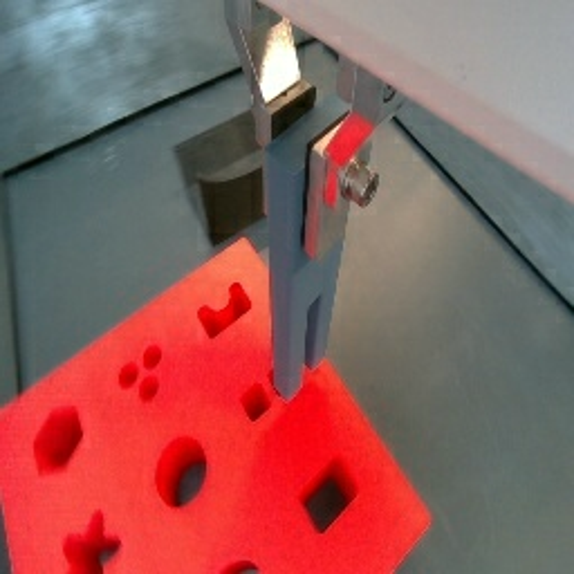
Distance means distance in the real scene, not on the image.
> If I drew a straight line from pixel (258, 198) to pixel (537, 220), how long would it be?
29.7 cm
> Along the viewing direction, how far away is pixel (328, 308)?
20.2 cm
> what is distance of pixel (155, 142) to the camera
48.4 cm
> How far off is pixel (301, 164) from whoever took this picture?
12.3 cm
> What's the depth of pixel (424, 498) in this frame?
27.5 cm
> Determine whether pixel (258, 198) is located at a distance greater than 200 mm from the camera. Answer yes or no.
Yes
